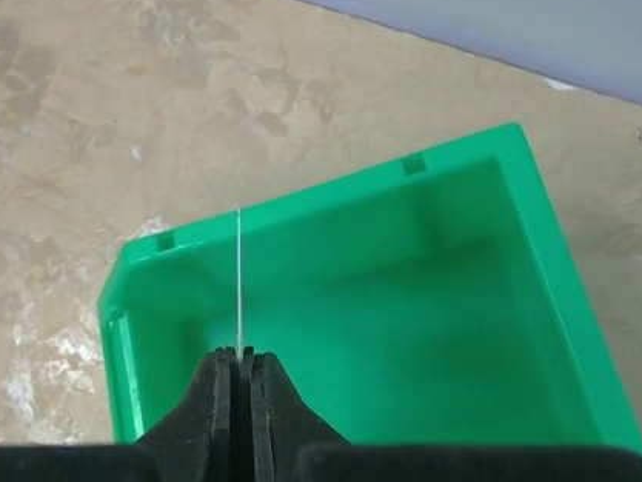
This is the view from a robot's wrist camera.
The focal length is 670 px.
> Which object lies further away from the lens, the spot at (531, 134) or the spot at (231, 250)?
the spot at (531, 134)
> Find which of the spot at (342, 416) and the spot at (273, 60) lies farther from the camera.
the spot at (273, 60)
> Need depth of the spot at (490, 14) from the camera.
29.2 cm
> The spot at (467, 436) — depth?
26.7 cm
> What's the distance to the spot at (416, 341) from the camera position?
28.1 cm
